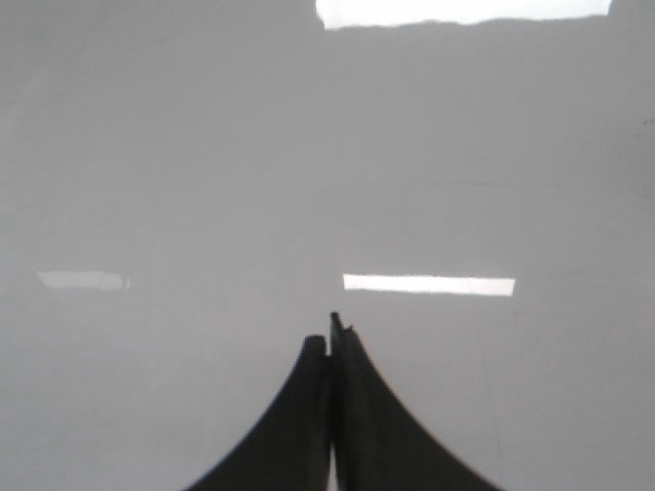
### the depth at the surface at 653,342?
~37.1 cm

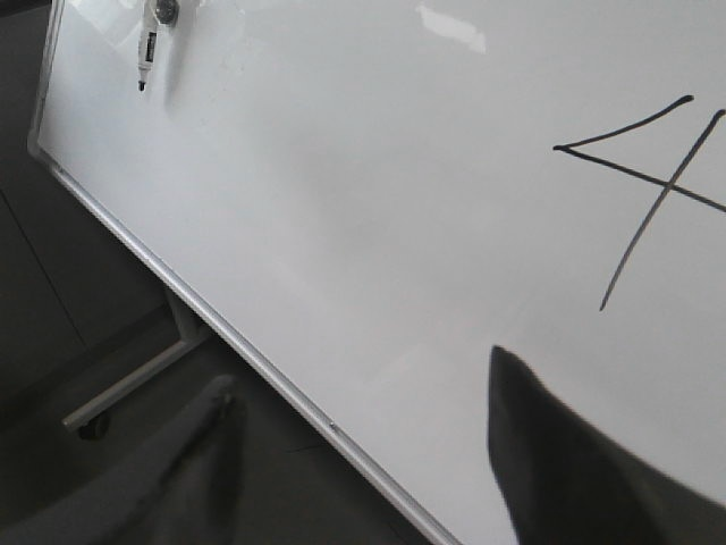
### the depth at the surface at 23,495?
~112.4 cm

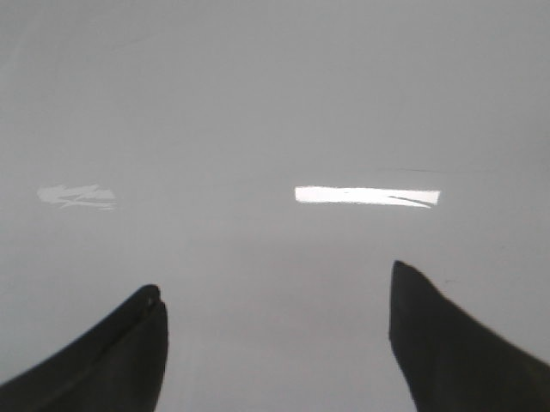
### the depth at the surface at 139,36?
~43.0 cm

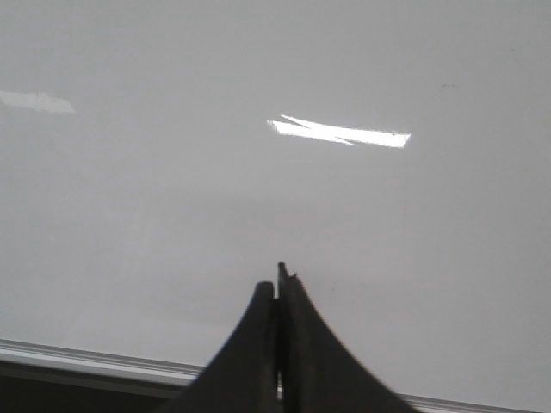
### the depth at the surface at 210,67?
~33.4 cm

